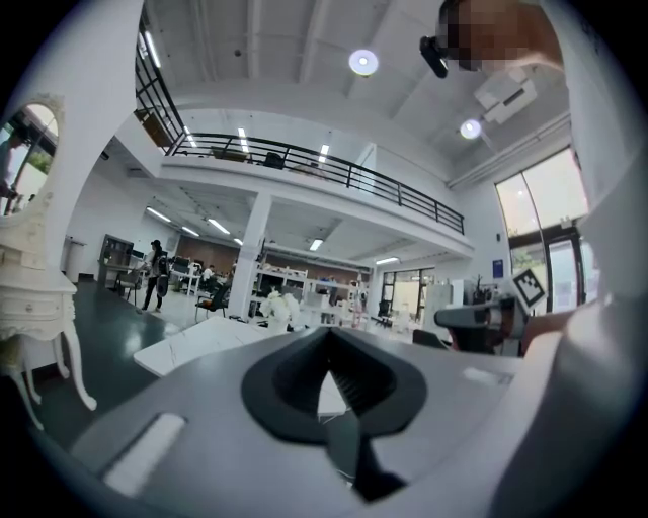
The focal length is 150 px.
- is the flowers @ <278, 305> behind the spot at pixel <308, 199> depth-wise
Format: JSON
- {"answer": false}
- Need depth of the spot at pixel <400, 133> from the camera. (Unit: m) Format: JSON
- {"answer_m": 3.71}
- Between the table @ <197, 345> and the spot at pixel <282, 201>, which is nearer the lens? Format: JSON
- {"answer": "table @ <197, 345>"}
- Need to know the nearer one: the spot at pixel <348, 151> or the spot at pixel <320, 167>. Format: JSON
- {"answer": "spot at pixel <320, 167>"}
- How far is the table @ <197, 345> to the flowers @ <278, 305>? (Unit: m) Format: JSON
- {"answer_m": 0.47}
- Say how far the spot at pixel <308, 199> is from the spot at pixel <282, 201>. (Unit: m) Format: JSON
- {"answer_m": 0.44}
- Does the spot at pixel <340, 214> appear closer to the camera than the spot at pixel <414, 159> in this picture? Format: JSON
- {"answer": true}
- What distance separates the spot at pixel <320, 167> from the spot at pixel <414, 159>? (Unit: m) Format: JSON
- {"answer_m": 3.03}
